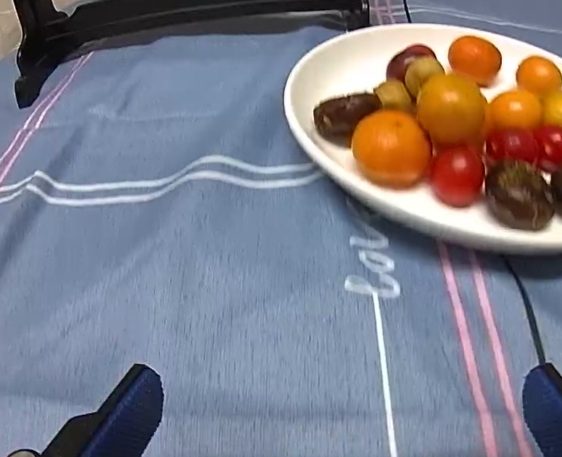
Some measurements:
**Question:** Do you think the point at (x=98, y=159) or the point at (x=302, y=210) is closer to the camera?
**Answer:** the point at (x=302, y=210)

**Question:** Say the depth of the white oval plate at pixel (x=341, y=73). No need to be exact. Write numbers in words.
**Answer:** three hundred fifteen millimetres

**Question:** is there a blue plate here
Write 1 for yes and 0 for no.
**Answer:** 0

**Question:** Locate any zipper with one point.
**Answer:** not found

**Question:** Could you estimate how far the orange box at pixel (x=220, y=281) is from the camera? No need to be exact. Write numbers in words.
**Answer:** orange box not found

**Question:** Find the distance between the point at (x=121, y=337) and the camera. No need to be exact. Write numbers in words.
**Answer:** one hundred ninety-six millimetres

